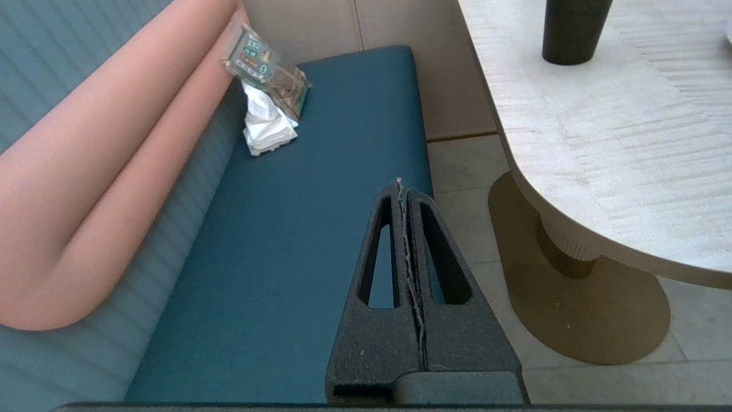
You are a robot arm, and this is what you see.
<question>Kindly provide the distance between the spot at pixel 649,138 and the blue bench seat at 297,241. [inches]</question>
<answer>24.0 inches.</answer>
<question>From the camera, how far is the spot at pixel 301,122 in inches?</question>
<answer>43.6 inches.</answer>
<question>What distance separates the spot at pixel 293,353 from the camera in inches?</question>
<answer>24.0 inches.</answer>
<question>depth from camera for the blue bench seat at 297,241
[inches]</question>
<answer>30.7 inches.</answer>
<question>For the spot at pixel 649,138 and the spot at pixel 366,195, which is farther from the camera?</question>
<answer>The spot at pixel 366,195.</answer>
